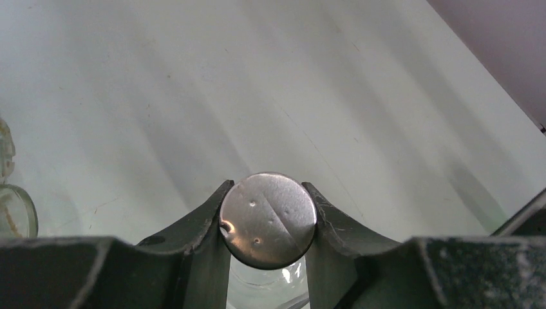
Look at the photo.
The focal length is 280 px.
### am i right that point [374, 189] is further from camera than the round silver cap at [268, 219]
yes

### am i right that point [75, 288] is further from camera than point [334, 194]
no

### am i right that point [28, 124] is further from camera than point [505, 29]
no

### am i right that point [395, 210] is further from camera than point [495, 157]
no

### How distant is point [75, 288] from the round silver cap at [268, 219] in millimetres? Digits only.
74

